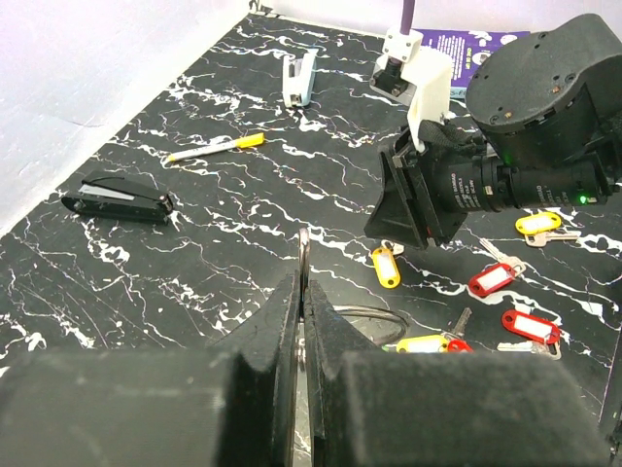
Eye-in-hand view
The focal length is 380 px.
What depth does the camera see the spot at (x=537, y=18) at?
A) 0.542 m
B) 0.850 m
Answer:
A) 0.542 m
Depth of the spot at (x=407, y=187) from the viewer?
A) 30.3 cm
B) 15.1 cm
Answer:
A) 30.3 cm
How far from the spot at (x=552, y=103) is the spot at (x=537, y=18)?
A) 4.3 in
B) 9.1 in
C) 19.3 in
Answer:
C) 19.3 in
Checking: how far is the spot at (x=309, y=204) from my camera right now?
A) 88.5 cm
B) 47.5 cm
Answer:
B) 47.5 cm
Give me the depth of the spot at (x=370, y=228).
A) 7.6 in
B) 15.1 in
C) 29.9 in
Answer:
B) 15.1 in
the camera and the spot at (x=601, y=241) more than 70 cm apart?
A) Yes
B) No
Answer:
B) No
